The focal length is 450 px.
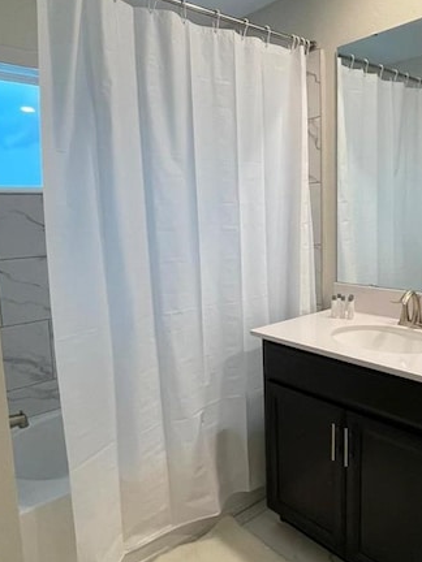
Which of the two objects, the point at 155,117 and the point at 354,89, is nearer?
the point at 155,117

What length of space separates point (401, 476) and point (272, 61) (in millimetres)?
1678

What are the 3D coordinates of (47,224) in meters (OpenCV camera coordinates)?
(-0.49, -0.17, 1.39)

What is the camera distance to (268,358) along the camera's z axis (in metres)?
1.79

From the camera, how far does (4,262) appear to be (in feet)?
6.79

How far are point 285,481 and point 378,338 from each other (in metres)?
0.70

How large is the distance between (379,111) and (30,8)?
161 cm

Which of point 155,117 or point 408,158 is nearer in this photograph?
point 155,117

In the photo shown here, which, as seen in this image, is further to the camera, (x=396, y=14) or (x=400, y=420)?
(x=396, y=14)

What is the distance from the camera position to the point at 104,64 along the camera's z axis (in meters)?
1.43

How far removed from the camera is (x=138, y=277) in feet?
5.15

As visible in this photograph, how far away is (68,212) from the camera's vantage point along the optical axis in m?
1.42

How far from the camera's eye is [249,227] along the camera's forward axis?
1.87 metres

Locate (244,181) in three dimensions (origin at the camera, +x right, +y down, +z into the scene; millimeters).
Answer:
(143, -407, 1832)

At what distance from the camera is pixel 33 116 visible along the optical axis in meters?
2.17

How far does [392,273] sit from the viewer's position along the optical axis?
1.95m

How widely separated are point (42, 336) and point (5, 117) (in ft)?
3.41

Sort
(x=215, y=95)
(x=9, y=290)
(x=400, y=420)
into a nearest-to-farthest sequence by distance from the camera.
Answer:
1. (x=400, y=420)
2. (x=215, y=95)
3. (x=9, y=290)

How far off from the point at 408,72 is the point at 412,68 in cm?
2

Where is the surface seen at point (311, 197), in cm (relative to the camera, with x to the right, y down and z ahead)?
(50, -41, 215)

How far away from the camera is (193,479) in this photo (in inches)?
71.5

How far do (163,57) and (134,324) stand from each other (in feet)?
3.08

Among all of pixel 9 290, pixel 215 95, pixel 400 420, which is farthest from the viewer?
pixel 9 290
